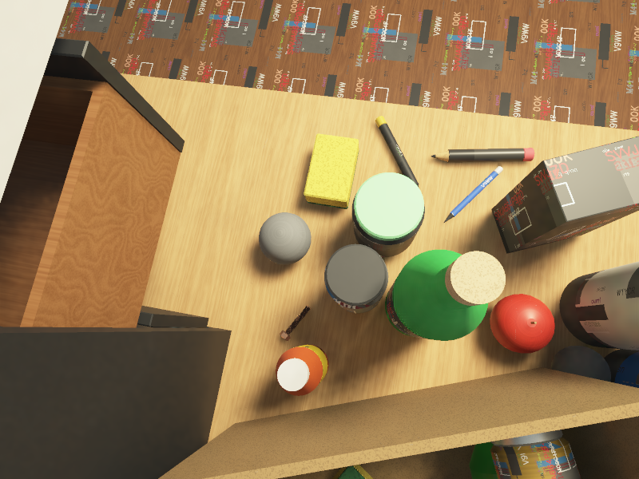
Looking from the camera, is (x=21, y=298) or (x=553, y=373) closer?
(x=21, y=298)

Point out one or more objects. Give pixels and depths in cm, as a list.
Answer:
- pen (474,193): 54.0 cm
- marker (395,149): 56.0 cm
- sponge (331,171): 53.8 cm

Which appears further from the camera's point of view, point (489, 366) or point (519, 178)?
point (519, 178)

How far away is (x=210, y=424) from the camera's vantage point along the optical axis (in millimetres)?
518

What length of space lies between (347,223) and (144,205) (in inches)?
10.92

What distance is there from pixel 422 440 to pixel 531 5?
1.755 m

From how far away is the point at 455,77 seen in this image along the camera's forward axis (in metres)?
1.509

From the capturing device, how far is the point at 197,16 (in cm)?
168.6

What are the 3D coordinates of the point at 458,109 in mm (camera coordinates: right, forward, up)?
(495, 1482, 464)

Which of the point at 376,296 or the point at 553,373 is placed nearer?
the point at 376,296

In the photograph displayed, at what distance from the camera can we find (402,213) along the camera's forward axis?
0.445 m

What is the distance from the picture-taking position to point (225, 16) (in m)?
1.672

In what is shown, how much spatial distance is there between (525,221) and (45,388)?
0.449 m

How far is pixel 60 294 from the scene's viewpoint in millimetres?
273

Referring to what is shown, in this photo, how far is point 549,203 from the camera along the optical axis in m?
0.391

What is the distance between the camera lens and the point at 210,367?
0.488 meters

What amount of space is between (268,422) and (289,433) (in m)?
0.086

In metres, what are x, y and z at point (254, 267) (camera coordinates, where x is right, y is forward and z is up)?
(-0.088, 0.559, -0.037)
